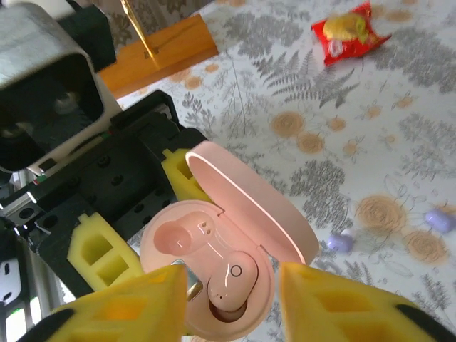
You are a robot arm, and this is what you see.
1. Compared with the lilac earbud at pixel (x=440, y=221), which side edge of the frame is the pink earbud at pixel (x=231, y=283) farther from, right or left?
right
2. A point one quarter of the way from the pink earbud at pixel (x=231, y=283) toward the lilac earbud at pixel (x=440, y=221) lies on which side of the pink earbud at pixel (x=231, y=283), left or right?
right
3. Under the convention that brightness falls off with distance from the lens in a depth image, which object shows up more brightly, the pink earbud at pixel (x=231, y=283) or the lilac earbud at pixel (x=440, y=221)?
the pink earbud
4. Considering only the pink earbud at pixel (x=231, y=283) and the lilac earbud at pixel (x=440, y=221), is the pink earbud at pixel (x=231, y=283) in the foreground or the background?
the foreground
